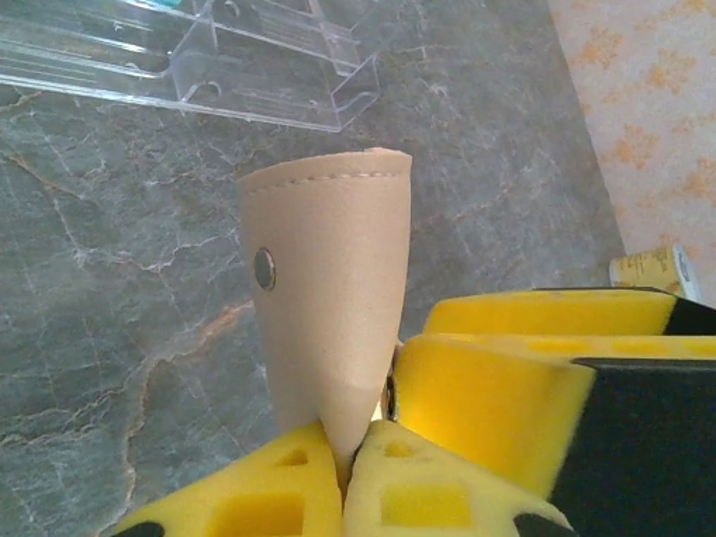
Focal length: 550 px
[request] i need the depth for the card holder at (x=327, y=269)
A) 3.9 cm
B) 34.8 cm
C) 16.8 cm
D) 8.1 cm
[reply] D)
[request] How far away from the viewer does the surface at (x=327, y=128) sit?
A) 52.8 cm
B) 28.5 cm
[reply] B)
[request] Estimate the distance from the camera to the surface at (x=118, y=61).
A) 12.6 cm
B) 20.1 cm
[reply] B)
